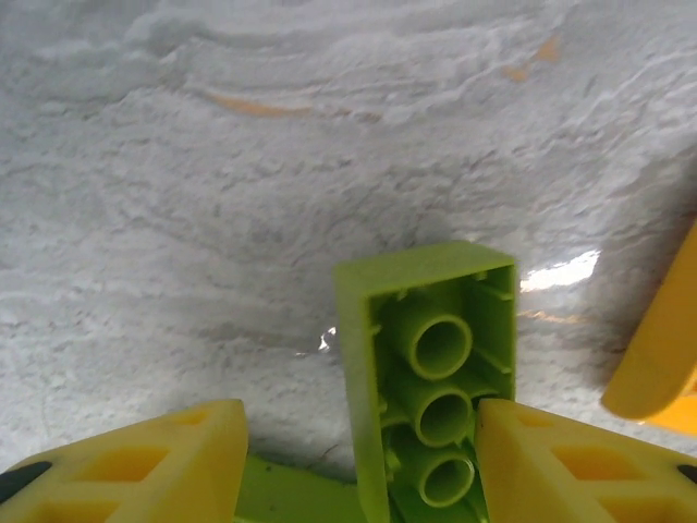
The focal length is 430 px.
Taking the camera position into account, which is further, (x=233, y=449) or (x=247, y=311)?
(x=247, y=311)

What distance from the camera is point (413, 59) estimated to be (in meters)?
0.089

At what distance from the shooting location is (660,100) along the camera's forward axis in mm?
88

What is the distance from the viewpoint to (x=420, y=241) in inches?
3.95

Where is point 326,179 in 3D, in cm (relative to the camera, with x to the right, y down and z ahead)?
(-0.6, -1.9, 9.7)

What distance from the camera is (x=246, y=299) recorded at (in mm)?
108

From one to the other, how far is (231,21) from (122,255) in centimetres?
6.1

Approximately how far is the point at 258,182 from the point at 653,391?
0.315 ft

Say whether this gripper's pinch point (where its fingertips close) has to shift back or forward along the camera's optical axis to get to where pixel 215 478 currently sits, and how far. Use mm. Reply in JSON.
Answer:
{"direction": "back", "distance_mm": 17}

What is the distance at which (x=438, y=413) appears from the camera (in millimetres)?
93

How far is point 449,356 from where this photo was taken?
87 millimetres

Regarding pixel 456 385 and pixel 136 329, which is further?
pixel 136 329

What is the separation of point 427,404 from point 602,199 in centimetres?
6.0

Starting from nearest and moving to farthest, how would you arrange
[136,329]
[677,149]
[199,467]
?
[199,467] < [677,149] < [136,329]

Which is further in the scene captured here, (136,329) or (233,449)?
(136,329)

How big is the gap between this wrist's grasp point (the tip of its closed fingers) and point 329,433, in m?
0.030

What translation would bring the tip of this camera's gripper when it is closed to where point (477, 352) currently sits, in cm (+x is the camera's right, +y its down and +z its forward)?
(2.6, -1.5, 0.1)

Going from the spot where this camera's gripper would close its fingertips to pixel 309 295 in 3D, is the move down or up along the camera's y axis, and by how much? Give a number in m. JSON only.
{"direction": "up", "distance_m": 0.027}

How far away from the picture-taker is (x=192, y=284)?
4.23 inches

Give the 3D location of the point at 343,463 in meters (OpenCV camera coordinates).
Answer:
(-0.003, 0.057, 0.121)

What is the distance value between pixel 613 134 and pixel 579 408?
6.9cm

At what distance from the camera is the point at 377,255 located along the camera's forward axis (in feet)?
0.334

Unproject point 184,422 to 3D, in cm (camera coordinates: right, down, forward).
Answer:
(-3.1, 3.0, 7.8)

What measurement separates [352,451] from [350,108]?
9.1cm

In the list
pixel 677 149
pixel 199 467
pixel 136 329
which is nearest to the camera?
pixel 199 467

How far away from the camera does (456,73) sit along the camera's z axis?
8.9cm

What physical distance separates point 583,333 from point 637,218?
0.030 metres
